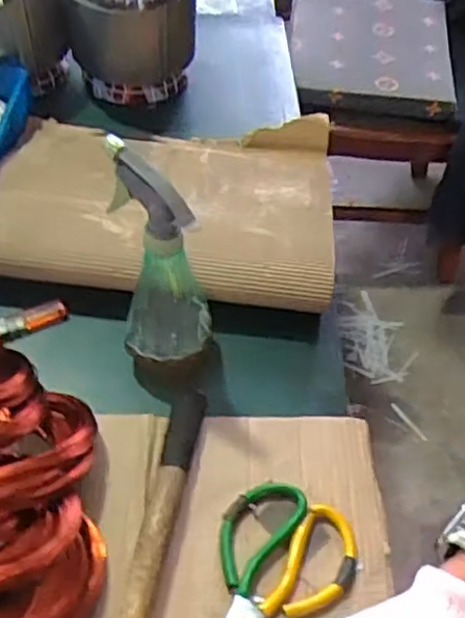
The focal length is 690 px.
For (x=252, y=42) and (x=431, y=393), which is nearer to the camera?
(x=252, y=42)

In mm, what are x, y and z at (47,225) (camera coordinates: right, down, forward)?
(-181, -80, 680)

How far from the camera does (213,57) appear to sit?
0.919 meters

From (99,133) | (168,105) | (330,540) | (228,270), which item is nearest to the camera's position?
(330,540)

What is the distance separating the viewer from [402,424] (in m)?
1.570

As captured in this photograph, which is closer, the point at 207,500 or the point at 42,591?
the point at 42,591

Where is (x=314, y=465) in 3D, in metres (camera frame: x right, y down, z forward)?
(0.070, 0.135, 0.581)

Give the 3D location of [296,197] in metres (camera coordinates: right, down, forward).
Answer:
(0.069, -0.117, 0.758)

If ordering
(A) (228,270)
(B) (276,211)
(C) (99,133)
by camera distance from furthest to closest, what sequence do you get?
(C) (99,133) > (B) (276,211) > (A) (228,270)

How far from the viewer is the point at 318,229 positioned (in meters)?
0.707

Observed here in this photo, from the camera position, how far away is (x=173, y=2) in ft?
2.784

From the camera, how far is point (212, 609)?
19.43 inches

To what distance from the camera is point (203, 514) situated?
53.3cm

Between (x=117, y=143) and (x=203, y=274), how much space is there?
0.592ft

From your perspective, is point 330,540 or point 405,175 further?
point 405,175

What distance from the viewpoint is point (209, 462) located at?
1.854 feet

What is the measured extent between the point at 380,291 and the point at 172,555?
4.965 ft

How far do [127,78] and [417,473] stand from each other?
3.363 feet

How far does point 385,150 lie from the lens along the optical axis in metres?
1.603

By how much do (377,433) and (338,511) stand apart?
1049 mm

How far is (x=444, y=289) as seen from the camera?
6.264 feet

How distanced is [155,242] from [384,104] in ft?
3.855

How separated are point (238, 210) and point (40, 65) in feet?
1.156
